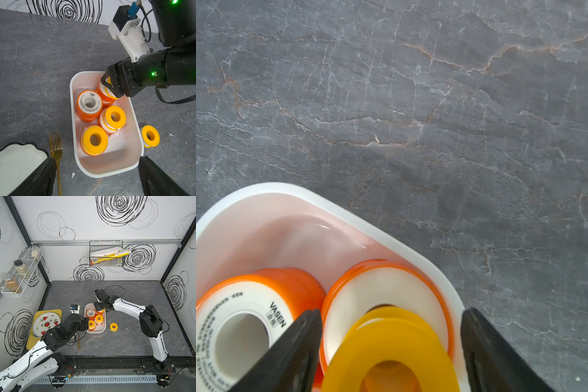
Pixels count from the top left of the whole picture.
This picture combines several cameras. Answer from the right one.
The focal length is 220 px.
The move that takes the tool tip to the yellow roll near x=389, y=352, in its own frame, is 0 centimetres to the left, 1 centimetre down and 1 centimetre back.
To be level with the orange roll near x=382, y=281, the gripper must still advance 3 centimetres.
